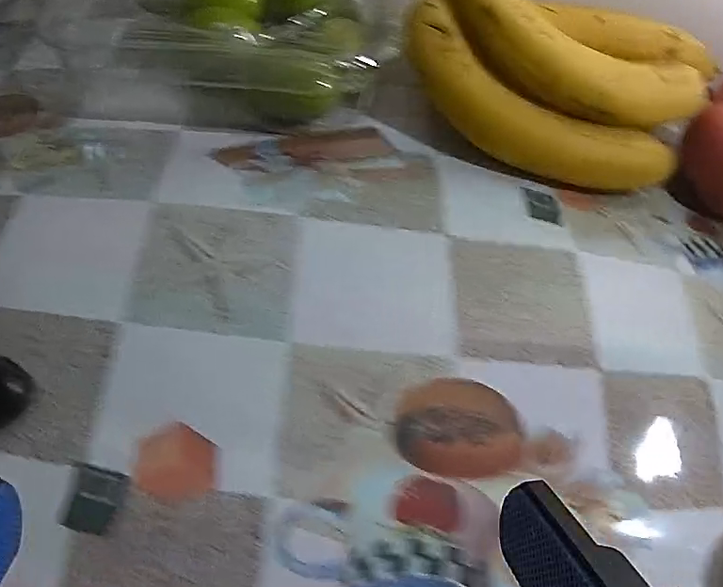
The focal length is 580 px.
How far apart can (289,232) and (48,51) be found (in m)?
0.234

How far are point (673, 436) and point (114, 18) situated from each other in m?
0.379

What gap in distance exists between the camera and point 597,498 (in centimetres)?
20.5

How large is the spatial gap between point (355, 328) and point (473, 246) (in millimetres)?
73

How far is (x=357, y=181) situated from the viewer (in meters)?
0.277

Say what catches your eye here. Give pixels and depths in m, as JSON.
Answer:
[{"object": "checked tablecloth", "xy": [369, 290], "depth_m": 0.242}]

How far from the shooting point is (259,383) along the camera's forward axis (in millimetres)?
211

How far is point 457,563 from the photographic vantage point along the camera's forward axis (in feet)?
0.605

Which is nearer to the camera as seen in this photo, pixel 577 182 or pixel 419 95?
pixel 577 182

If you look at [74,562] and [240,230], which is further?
[240,230]

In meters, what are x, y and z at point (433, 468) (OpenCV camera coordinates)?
(0.028, 0.063, 0.203)

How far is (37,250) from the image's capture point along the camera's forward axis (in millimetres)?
227

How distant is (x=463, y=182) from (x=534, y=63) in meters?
0.073

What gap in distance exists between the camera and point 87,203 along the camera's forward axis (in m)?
0.246

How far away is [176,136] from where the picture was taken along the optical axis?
0.283 meters

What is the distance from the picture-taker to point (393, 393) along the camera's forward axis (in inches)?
8.57

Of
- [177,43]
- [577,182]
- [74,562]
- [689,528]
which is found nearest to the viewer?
[74,562]

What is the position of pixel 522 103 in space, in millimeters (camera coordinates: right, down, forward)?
(86, -97, 282)
